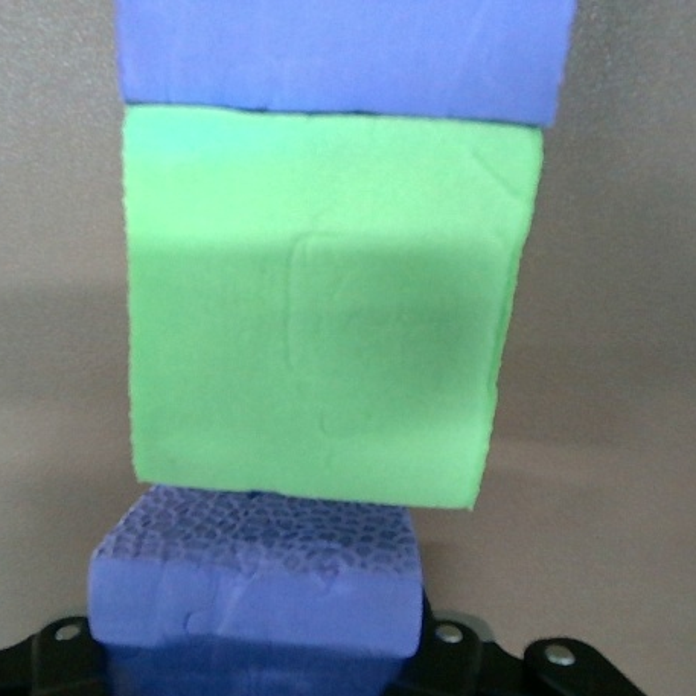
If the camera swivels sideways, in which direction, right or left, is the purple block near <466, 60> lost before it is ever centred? left
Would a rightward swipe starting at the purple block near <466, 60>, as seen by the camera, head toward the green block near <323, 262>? no
